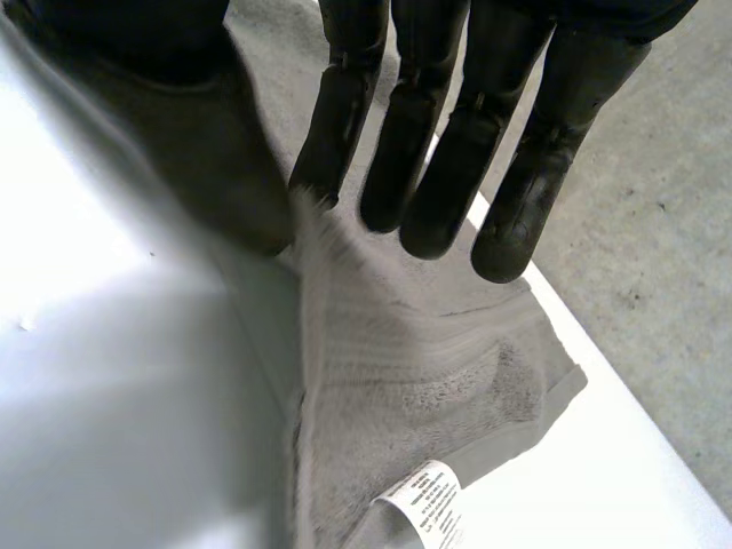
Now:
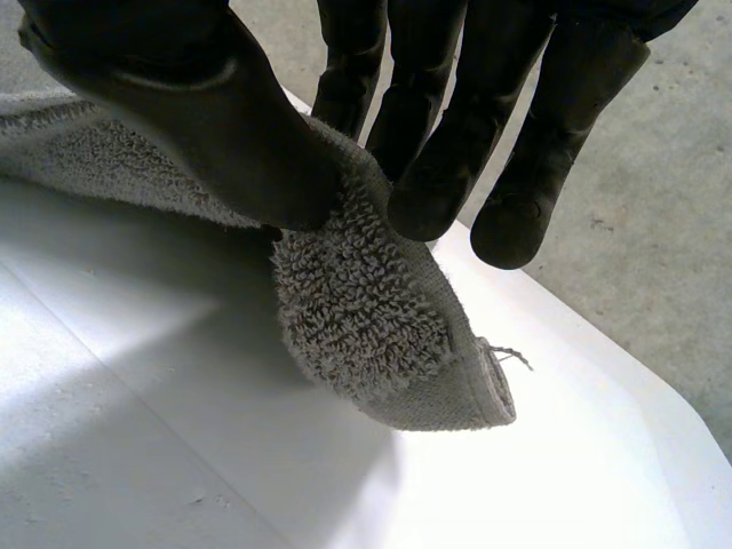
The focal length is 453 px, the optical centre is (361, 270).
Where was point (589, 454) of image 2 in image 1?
out of view
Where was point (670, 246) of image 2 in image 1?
out of view
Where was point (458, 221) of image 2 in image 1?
[612, 369]
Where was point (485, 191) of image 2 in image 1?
[654, 350]
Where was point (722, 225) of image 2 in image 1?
out of view
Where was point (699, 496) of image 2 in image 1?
out of view
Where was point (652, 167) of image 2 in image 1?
out of view
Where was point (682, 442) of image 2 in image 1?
out of view
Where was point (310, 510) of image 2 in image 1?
out of view
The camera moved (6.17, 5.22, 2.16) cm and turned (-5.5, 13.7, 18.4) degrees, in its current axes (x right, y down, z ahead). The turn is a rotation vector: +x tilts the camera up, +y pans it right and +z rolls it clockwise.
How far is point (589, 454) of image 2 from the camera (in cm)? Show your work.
Same point in image 1: out of view, so can't triangulate
Depth ~ 28.3 cm
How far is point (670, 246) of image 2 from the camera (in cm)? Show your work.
Same point in image 1: out of view, so can't triangulate
Depth ~ 54.7 cm
